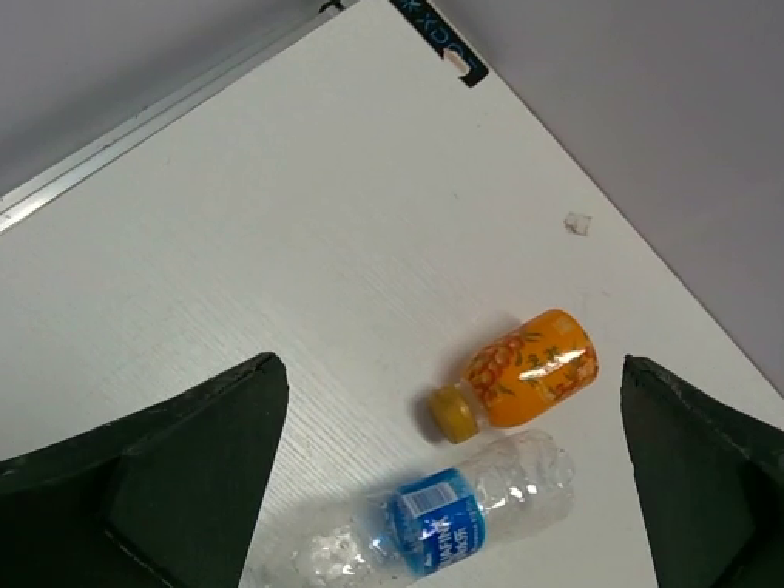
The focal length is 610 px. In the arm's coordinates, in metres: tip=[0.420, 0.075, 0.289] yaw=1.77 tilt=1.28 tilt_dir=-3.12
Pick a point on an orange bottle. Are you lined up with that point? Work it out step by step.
Orange bottle: at (540, 363)
Spot straight below the gripper: (241, 455)
Gap right in the image ≈ 0.173 m
Gap up in the image ≈ 0.066 m
Image right, in the arm's axes = (cos(yaw), sin(yaw)) = (cos(1.77), sin(1.77)) = (-0.198, 0.980)
Image up, in the arm's axes = (-sin(yaw), cos(yaw)) = (-0.980, -0.198)
Move = gap right * image right + gap up * image up = 0.173 * (-0.198, 0.980) + 0.066 * (-0.980, -0.198) = (-0.099, 0.156) m
New position = tip + move = (0.420, 0.075) + (-0.099, 0.156) = (0.321, 0.231) m
Distance to move = sqrt((-0.099)^2 + 0.156^2) = 0.185 m
Lined up (within 0.02 m)? 0.185 >= 0.02, so no
